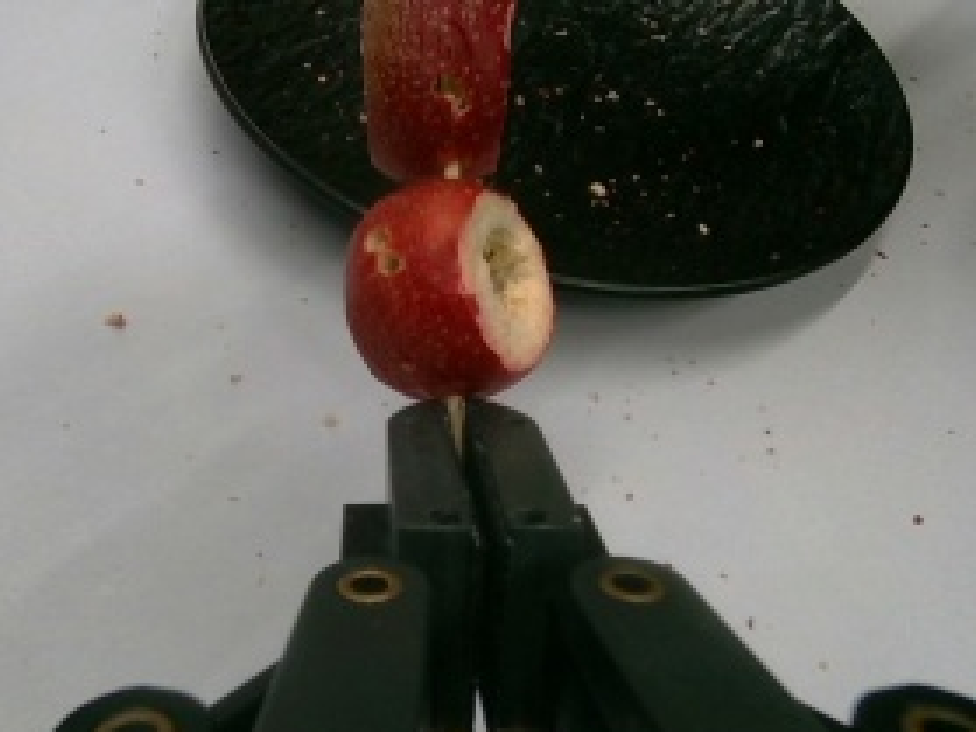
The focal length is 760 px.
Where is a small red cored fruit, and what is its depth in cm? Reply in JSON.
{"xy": [446, 271], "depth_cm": 8.1}
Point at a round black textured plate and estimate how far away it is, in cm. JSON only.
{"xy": [708, 145], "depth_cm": 22.1}
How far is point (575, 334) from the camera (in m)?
0.190
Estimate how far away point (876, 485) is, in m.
0.175
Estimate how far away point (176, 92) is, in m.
0.224
